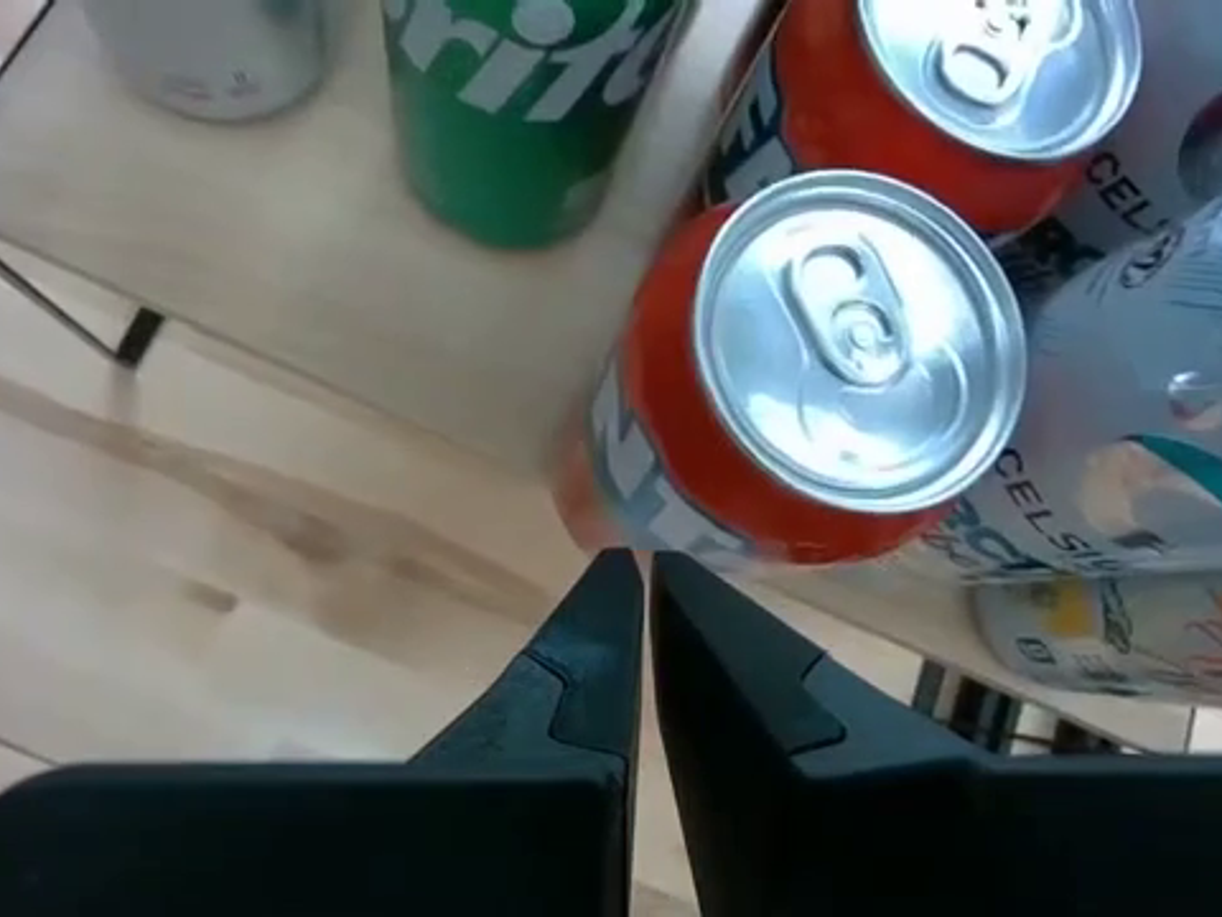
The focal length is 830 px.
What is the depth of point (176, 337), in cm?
37.1
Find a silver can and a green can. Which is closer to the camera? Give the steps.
Silver can: pixel (222, 59), depth ≈ 21.2 cm
Green can: pixel (523, 75), depth ≈ 16.3 cm
Comparison: 16.3 < 21.2
Closer to the camera: green can
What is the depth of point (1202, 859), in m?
0.04
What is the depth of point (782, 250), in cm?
12.8
